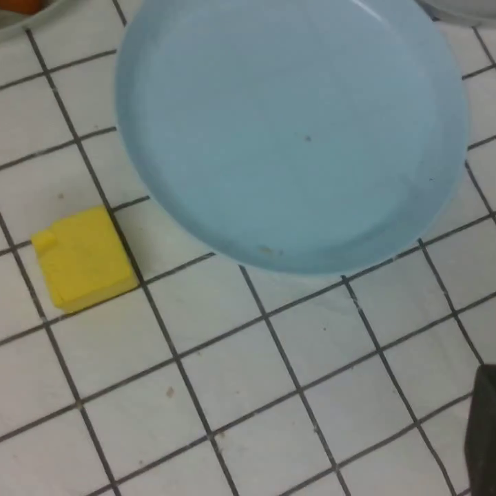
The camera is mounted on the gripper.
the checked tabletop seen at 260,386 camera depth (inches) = 12.3
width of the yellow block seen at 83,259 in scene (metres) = 0.036
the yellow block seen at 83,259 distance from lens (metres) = 0.275
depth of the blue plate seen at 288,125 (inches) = 13.7
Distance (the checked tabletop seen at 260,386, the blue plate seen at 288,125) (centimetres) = 14.4
